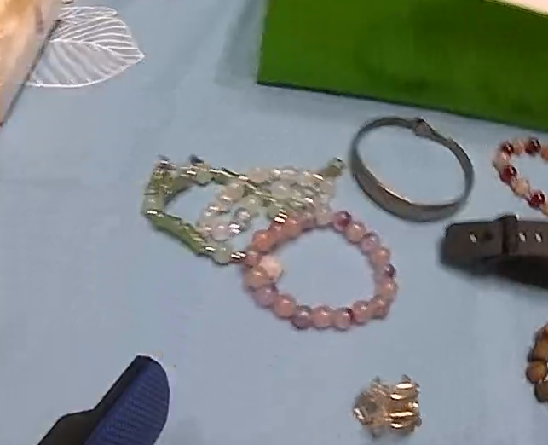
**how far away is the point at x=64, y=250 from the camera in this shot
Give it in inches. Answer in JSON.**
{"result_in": 7.8}

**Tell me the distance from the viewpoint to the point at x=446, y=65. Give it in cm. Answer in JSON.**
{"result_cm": 24.1}

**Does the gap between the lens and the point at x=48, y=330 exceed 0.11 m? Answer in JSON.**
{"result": true}

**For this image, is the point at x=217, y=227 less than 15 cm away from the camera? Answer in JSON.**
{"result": false}

